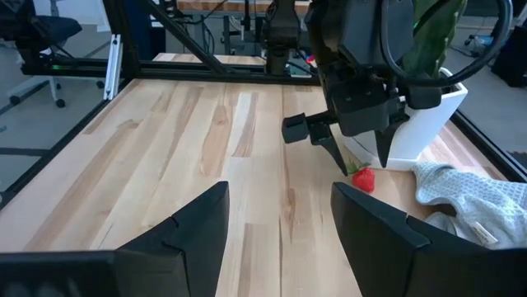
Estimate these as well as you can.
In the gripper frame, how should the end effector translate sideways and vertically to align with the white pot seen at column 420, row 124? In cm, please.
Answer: Move 19.7 cm right and 3.8 cm down.
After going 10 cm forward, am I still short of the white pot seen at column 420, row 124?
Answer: Yes.
